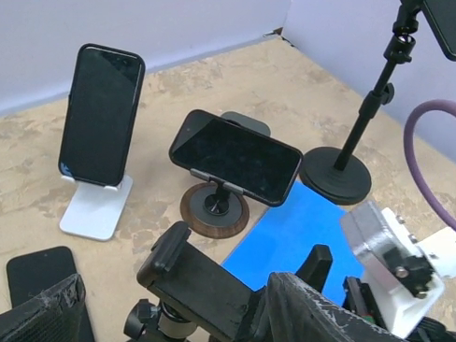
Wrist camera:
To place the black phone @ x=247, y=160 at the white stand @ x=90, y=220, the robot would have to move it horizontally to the left in the image.
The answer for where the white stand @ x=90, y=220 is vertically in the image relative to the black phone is down.
